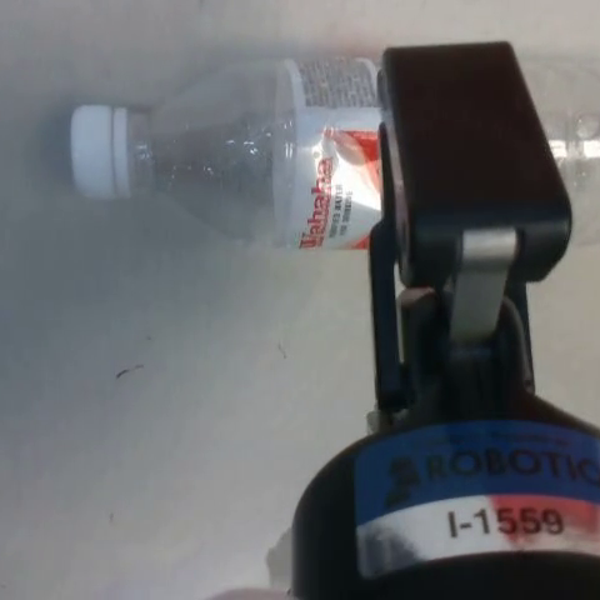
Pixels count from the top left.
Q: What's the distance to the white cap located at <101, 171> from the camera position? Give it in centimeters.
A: 25.9
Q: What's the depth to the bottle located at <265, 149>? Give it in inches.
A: 9.9
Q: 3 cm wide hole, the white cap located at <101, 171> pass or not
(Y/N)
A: Y
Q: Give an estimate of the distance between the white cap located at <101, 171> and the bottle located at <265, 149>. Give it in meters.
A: 0.057
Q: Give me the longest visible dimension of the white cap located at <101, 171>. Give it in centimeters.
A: 3.2
